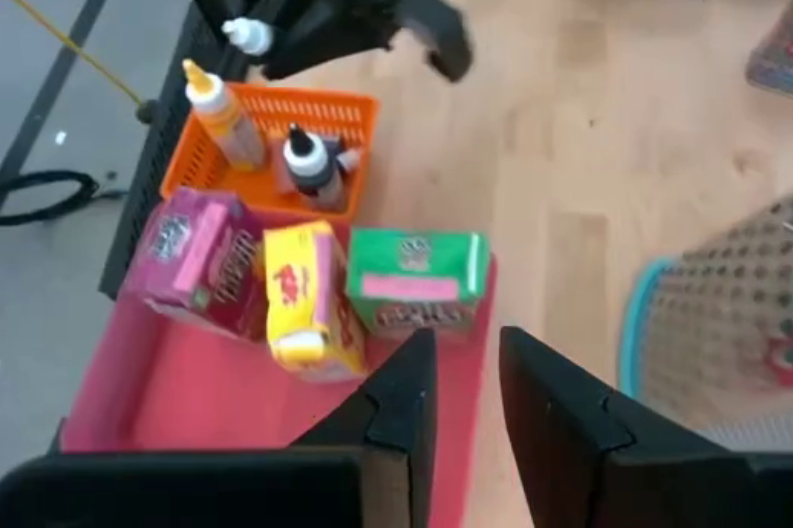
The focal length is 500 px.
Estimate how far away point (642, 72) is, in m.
0.458
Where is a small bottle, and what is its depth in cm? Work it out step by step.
Location: (227, 124)
Edge pixels: (203, 126), (238, 103)
Apparent span = sqrt((238 - 203)^2 + (126 - 103)^2) = 42 px
Physical span: about 3.2 cm
Distance = focal length * physical span / apparent span = 500 * 3.2 / 42 = 38.1 cm
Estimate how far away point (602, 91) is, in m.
0.454
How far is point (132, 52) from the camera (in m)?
1.586
